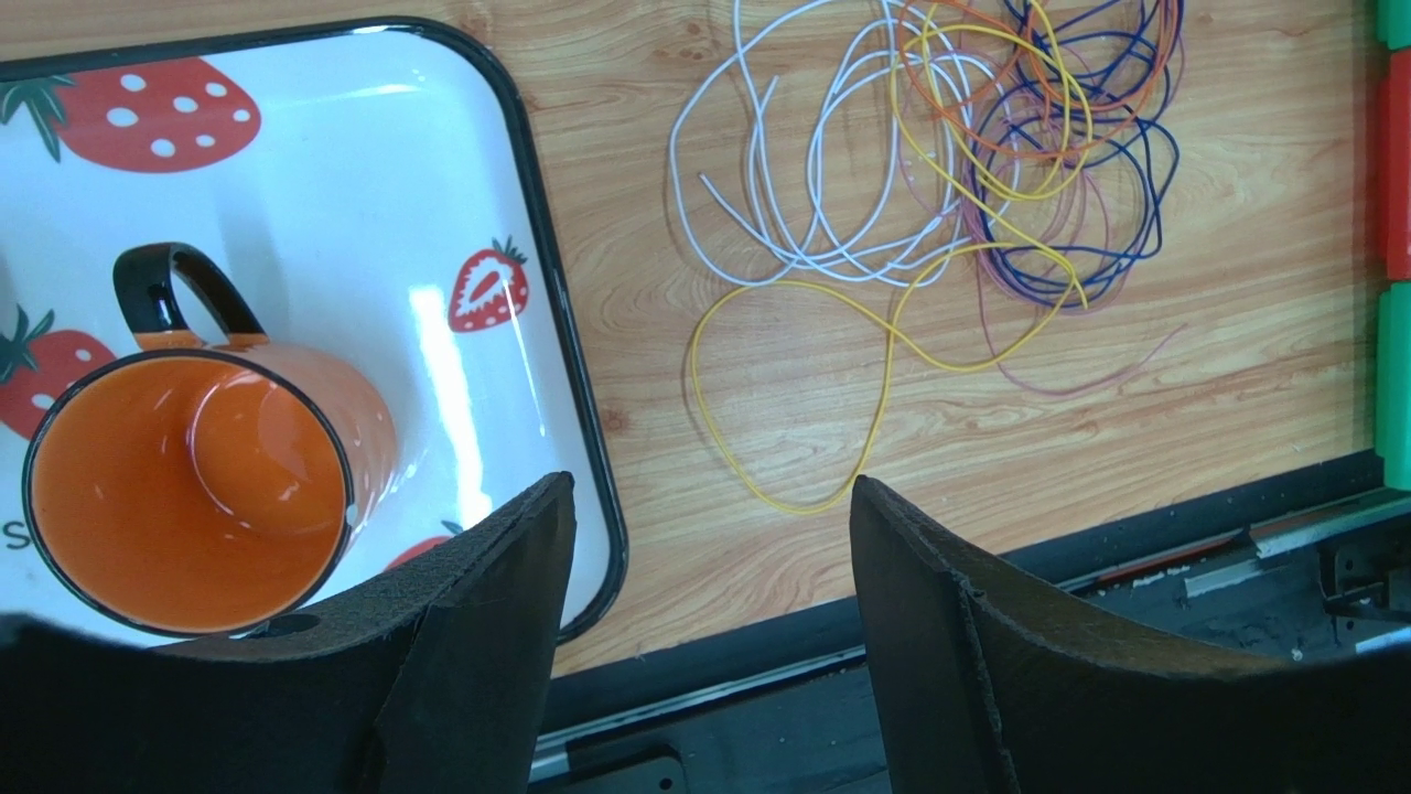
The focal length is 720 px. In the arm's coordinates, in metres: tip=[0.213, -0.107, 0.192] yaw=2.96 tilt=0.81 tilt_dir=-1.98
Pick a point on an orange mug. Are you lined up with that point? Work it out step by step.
Orange mug: pixel (213, 455)
Spot straight below the gripper: (621, 406)
Offset right in the picture: about -0.163 m
Offset up in the picture: about -0.017 m
Picture right, in the arm's axes = (cos(yaw), sin(yaw)) = (cos(2.96), sin(2.96)) = (-0.984, 0.181)
Picture up, in the arm's axes = (-sin(yaw), cos(yaw)) = (-0.181, -0.984)
Move = offset right * picture right + offset up * picture up = -0.163 * (-0.984, 0.181) + (-0.017) * (-0.181, -0.984) = (0.163, -0.013) m
Goal = tip + move = (0.213, -0.107) + (0.163, -0.013) = (0.376, -0.120) m
Distance to move = sqrt(0.163^2 + (-0.013)^2) = 0.164 m
Lined up (within 0.02 m)? 0.164 >= 0.02, so no
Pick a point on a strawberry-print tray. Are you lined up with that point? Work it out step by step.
Strawberry-print tray: pixel (315, 150)
Spot straight below the gripper: (621, 406)
Offset right in the picture: about -0.123 m
Offset up in the picture: about 0.105 m
Picture right, in the arm's axes = (cos(yaw), sin(yaw)) = (cos(2.96), sin(2.96)) = (-0.984, 0.181)
Picture up, in the arm's axes = (-sin(yaw), cos(yaw)) = (-0.181, -0.984)
Move = offset right * picture right + offset up * picture up = -0.123 * (-0.984, 0.181) + 0.105 * (-0.181, -0.984) = (0.102, -0.126) m
Goal = tip + move = (0.213, -0.107) + (0.102, -0.126) = (0.315, -0.233) m
Distance to move = sqrt(0.102^2 + (-0.126)^2) = 0.162 m
Lined up (within 0.02 m)? 0.162 >= 0.02, so no
